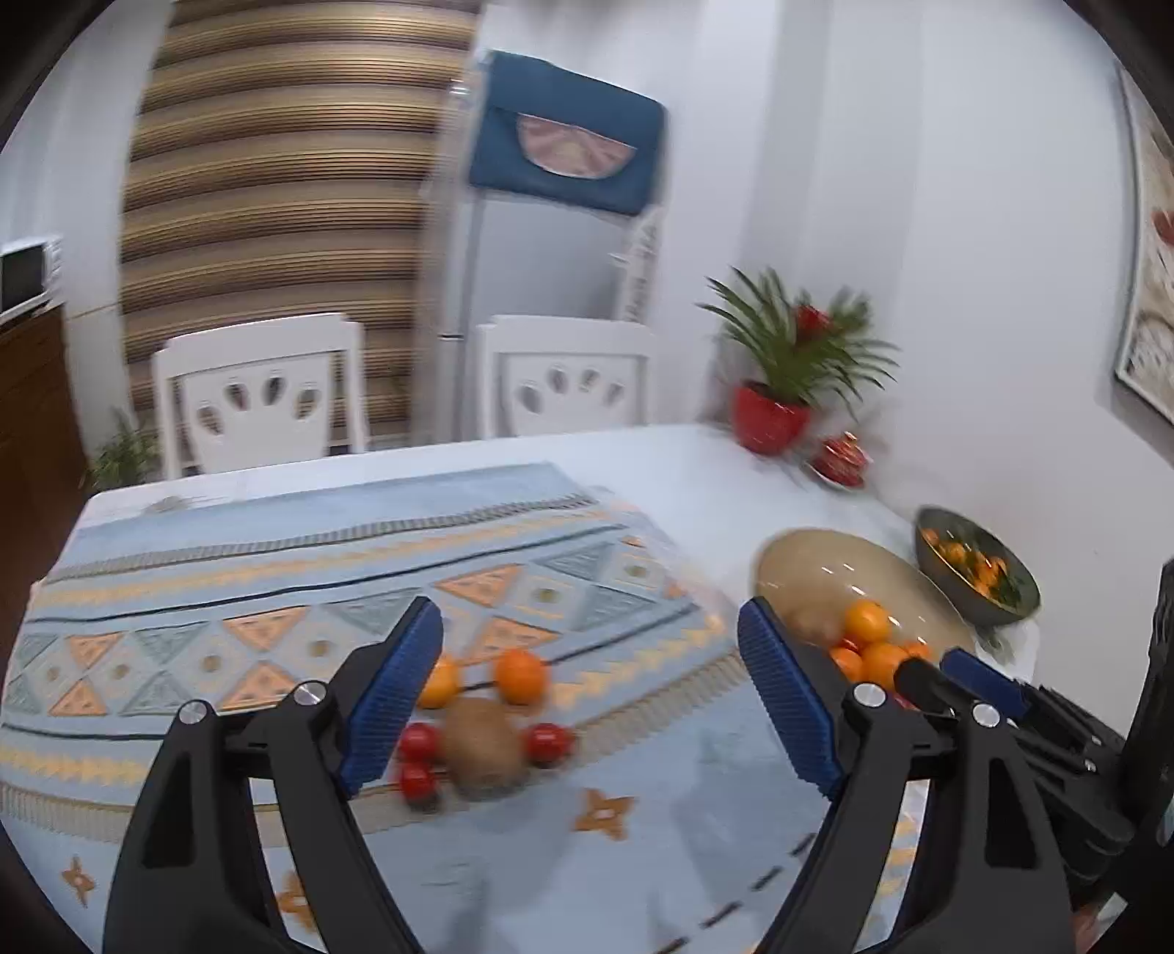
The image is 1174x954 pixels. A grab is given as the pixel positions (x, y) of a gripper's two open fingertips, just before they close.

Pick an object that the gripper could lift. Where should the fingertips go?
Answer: [[856, 597], [891, 638]]

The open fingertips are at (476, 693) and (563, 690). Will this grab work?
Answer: Yes

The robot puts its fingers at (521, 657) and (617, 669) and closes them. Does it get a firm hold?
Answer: No

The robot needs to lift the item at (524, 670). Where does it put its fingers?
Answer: [[470, 661], [577, 691]]

